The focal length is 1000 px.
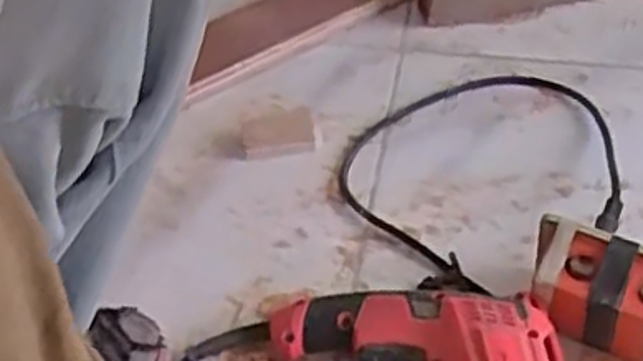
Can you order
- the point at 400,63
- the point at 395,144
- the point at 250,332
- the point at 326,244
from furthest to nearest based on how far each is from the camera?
the point at 400,63
the point at 395,144
the point at 326,244
the point at 250,332

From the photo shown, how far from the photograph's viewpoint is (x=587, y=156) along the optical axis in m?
0.84

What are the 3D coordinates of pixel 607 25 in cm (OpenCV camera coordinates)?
(29.7, -16.0, 102.0)

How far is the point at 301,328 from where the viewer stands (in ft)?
2.20

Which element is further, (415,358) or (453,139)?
(453,139)

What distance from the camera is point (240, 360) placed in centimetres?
67.9

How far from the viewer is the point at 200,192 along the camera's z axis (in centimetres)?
83.6

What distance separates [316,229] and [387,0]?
34.5 centimetres

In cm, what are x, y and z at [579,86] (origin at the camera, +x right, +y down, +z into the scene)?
(24.2, -8.8, 92.4)

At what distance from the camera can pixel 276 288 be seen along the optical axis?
0.74 meters

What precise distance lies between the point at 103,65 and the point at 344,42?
0.67 metres

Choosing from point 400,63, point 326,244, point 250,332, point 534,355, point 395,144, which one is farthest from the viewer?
point 400,63

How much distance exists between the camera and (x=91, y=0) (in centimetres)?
33.8

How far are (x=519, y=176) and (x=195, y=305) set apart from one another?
0.946 ft

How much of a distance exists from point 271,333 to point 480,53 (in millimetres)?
411

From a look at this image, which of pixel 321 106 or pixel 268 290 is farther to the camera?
pixel 321 106

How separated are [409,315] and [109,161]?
1.043ft

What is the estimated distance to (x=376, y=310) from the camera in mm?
667

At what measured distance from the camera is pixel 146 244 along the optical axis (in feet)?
2.59

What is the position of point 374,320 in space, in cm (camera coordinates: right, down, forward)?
(3.5, 9.3, 66.4)

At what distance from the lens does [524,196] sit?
810mm

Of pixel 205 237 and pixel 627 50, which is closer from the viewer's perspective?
pixel 205 237

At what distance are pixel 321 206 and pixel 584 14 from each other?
0.41 m
